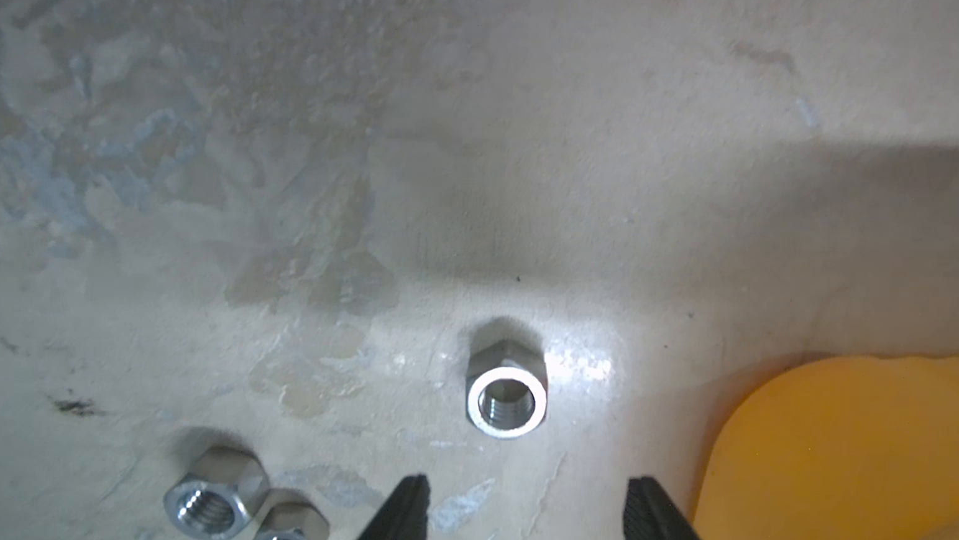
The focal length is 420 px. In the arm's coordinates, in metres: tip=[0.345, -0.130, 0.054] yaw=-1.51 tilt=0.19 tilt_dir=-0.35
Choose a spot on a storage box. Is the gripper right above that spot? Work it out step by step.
Storage box: at (859, 447)
Spot straight below the gripper: (525, 413)
Offset right in the image ≈ 0.076 m
Offset up in the image ≈ 0.008 m (measured in the arm's xy plane; from this camera angle, the point appears below the landing spot)
Image right, in the arm's axes = (cos(yaw), sin(yaw)) = (cos(-1.51), sin(-1.51)) = (0.061, -0.998)
Image up, in the arm's axes = (-sin(yaw), cos(yaw)) = (0.998, 0.061)
Move = offset right × image right + offset up × image up = 0.076 × (0.061, -0.998) + 0.008 × (0.998, 0.061) = (0.013, -0.075) m
Goal = tip + move = (0.345, -0.130) + (0.013, -0.075) = (0.358, -0.205) m
Length of the move = √(0.013² + (-0.075)²) = 0.076 m
Lined up (within 0.02 m)? 0.076 ≥ 0.02, so no
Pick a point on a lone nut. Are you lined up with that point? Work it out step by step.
Lone nut: at (508, 402)
Spot straight below the gripper: (525, 413)
Offset right in the image ≈ -0.005 m
Offset up in the image ≈ -0.001 m
Image right, in the arm's axes = (cos(yaw), sin(yaw)) = (cos(-1.51), sin(-1.51)) = (0.061, -0.998)
Image up, in the arm's axes = (-sin(yaw), cos(yaw)) = (0.998, 0.061)
Move = offset right × image right + offset up × image up = -0.005 × (0.061, -0.998) + (-0.001) × (0.998, 0.061) = (-0.001, 0.005) m
Goal = tip + move = (0.345, -0.130) + (-0.001, 0.005) = (0.344, -0.125) m
Length of the move = √((-0.001)² + 0.005²) = 0.005 m
Lined up (within 0.02 m)? 0.005 < 0.02, so yes
